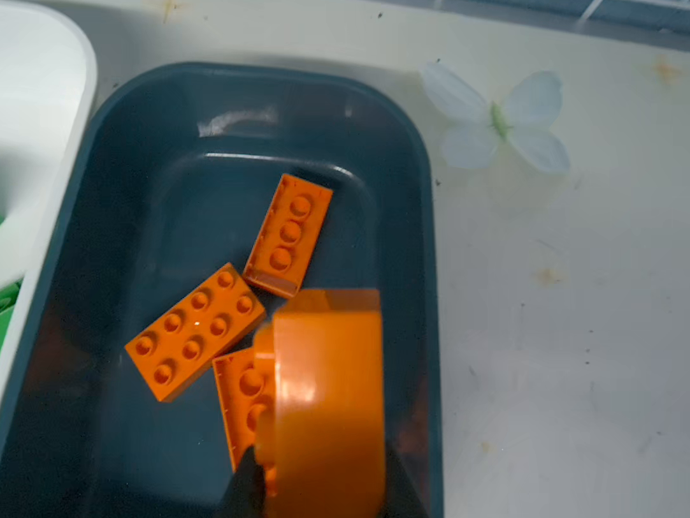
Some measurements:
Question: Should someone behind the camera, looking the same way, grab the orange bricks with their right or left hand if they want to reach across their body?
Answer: right

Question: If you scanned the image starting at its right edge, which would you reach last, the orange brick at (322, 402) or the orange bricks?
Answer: the orange bricks

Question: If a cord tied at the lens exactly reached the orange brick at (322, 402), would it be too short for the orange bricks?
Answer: yes

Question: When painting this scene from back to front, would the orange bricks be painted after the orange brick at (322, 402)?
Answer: no

